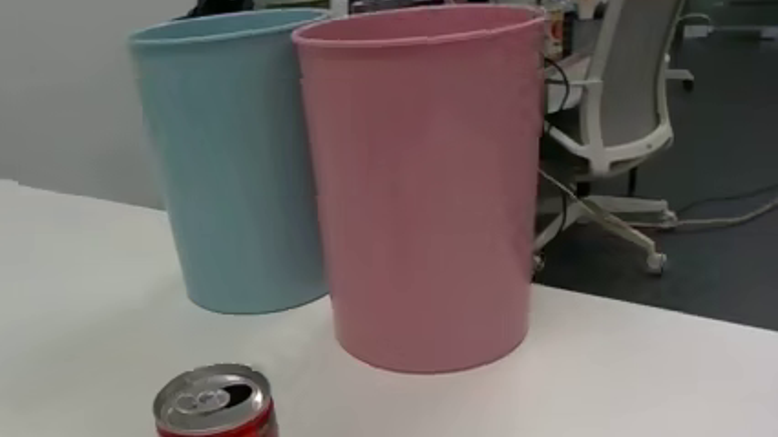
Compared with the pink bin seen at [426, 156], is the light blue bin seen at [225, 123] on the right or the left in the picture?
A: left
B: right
A

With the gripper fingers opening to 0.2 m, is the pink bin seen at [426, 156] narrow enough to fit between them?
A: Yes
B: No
A

